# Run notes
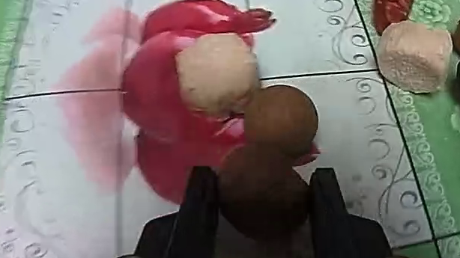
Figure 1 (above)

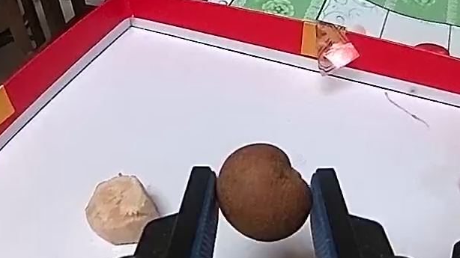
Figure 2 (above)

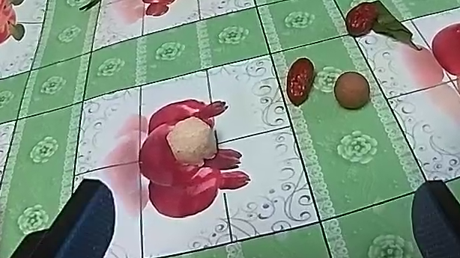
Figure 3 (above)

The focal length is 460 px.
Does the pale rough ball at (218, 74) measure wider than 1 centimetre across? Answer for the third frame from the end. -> yes
